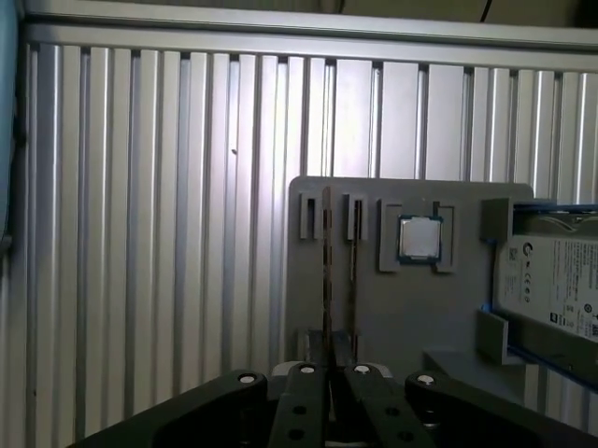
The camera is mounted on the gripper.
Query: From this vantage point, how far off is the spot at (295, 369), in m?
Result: The depth is 0.115 meters.
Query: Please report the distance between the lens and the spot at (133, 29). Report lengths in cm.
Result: I'd estimate 29.7 centimeters.
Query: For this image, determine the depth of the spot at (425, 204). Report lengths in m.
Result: 0.301 meters.
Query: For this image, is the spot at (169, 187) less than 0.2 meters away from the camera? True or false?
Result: false
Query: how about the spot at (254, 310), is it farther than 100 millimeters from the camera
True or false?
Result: true
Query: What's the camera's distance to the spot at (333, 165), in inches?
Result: 12.1 inches or so.
